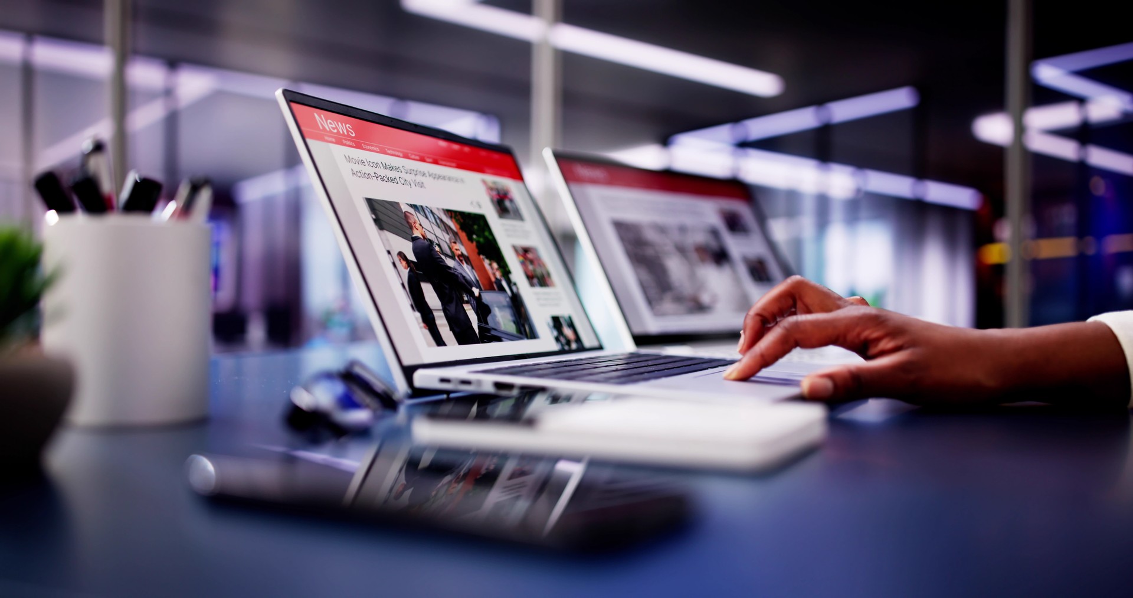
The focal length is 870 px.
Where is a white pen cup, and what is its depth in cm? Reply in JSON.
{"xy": [129, 317], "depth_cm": 38.2}
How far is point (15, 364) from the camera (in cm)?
31.2
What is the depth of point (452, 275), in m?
0.51
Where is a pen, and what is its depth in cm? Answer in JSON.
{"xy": [99, 169], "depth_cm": 40.3}
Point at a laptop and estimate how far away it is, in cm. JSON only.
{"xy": [471, 266], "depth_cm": 52.5}
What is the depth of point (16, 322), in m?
0.32
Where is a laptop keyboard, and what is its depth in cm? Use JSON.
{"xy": [615, 367], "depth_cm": 47.9}
